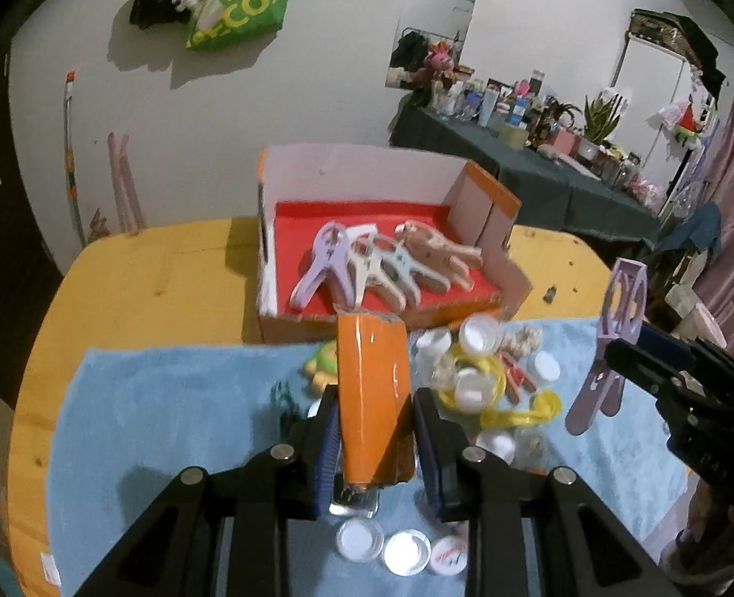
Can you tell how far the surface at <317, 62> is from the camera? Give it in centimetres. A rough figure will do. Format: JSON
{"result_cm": 88}
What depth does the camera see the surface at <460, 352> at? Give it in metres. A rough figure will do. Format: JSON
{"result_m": 0.27}
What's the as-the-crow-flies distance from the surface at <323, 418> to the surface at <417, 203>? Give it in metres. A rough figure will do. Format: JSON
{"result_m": 0.39}
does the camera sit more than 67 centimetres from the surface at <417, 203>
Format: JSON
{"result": false}
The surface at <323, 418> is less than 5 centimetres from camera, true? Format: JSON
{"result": false}
